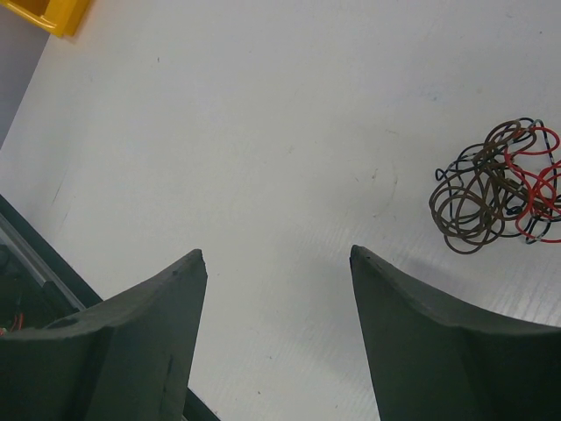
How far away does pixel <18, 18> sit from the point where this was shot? approx. 56.4 centimetres
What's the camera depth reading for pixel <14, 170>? approx. 52.8 centimetres
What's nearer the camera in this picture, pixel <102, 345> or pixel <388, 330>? pixel <102, 345>
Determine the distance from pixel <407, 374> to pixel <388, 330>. approx. 1.5 centimetres
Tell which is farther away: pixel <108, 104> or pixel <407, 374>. pixel <108, 104>
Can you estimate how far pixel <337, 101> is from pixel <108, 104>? approx. 31.4 centimetres
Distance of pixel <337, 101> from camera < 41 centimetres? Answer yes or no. yes
